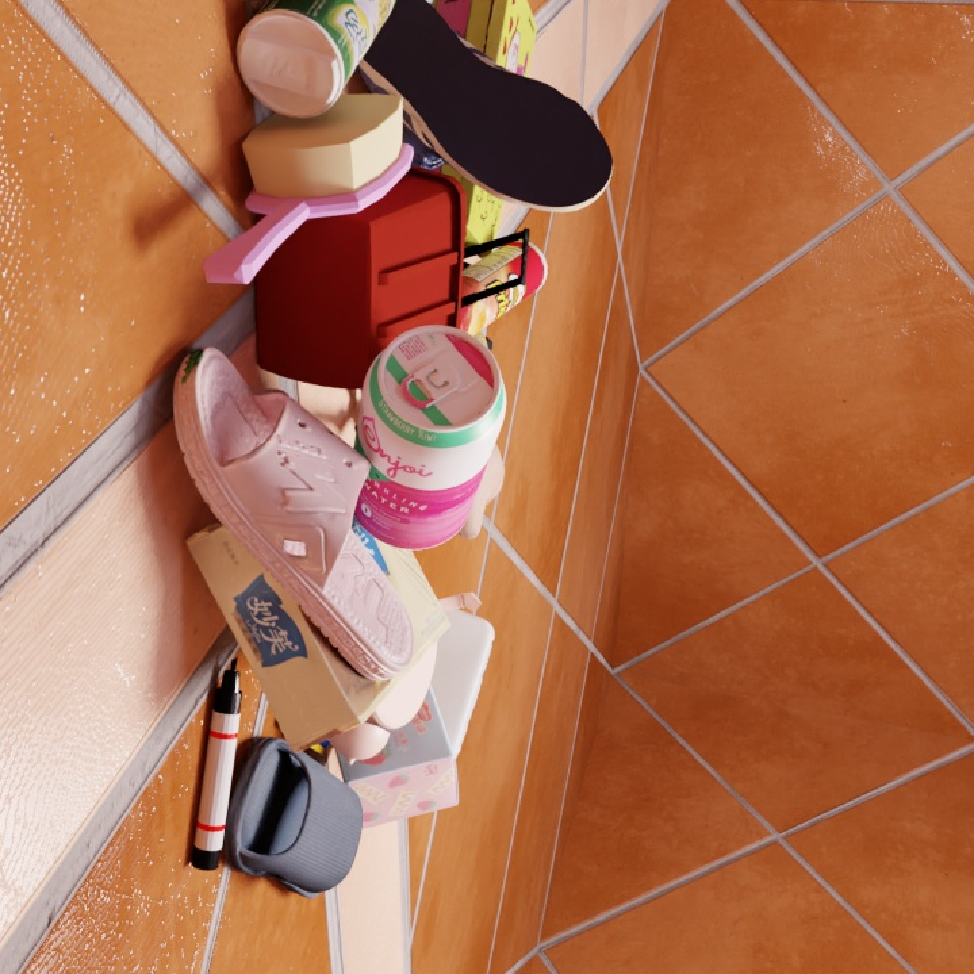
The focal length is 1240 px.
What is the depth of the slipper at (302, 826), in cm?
98.1
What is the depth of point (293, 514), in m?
0.714
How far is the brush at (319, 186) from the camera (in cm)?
74.2
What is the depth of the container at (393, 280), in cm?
87.1
